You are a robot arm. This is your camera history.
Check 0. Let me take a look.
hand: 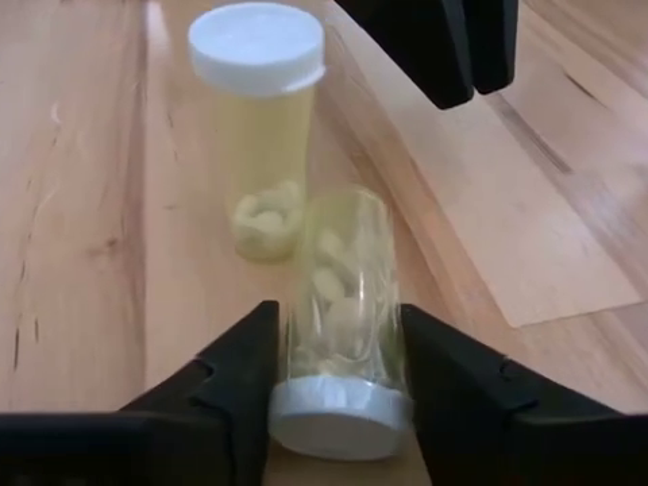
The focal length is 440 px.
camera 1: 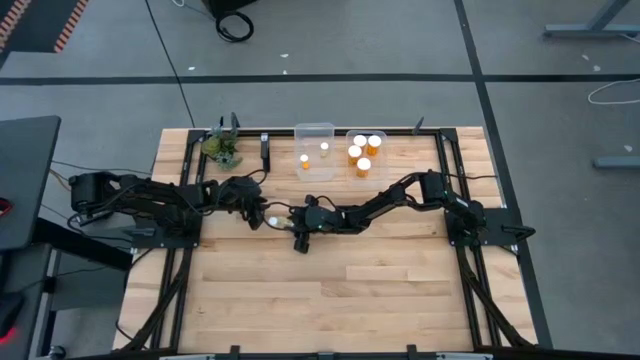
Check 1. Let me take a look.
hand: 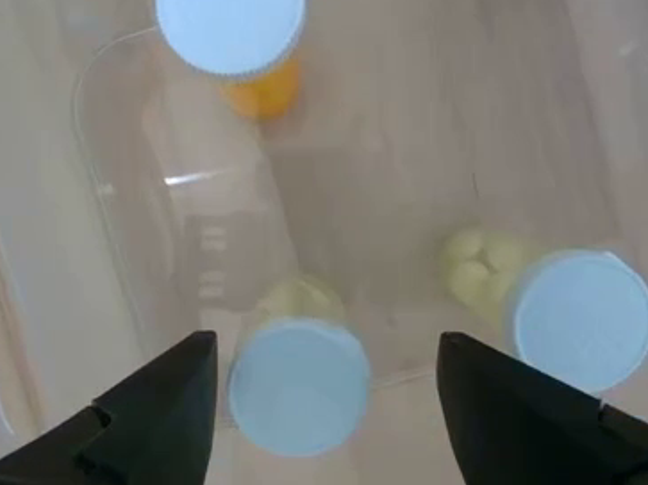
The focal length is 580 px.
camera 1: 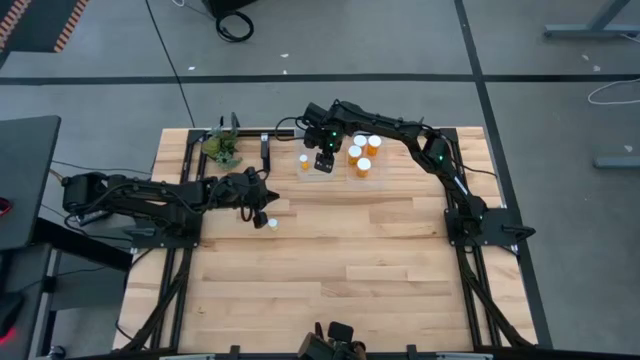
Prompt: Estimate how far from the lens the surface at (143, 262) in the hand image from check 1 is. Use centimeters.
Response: 16.9

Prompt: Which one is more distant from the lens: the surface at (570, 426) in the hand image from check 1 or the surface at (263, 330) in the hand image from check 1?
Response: surface at (263, 330) in the hand image from check 1

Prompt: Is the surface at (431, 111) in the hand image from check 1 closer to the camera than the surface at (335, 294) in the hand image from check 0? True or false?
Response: false

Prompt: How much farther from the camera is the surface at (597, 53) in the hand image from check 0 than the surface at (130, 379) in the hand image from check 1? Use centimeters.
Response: 10.1

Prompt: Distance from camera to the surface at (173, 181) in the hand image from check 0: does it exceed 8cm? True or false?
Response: true

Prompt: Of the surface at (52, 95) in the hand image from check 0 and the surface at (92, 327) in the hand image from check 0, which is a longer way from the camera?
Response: surface at (52, 95) in the hand image from check 0

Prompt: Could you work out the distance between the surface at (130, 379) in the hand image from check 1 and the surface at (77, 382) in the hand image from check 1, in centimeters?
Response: 10.6

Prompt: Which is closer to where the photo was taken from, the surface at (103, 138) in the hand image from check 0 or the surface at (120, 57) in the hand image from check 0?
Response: surface at (103, 138) in the hand image from check 0

